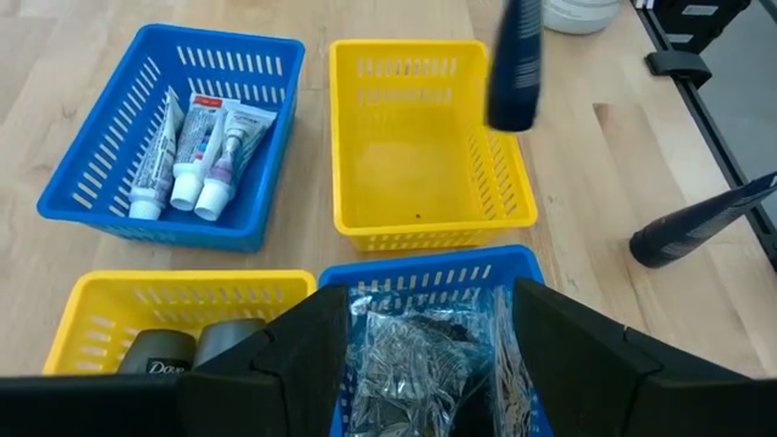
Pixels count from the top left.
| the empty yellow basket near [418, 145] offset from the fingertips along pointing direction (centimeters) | 21.5 |
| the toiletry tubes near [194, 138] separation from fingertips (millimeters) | 233 |
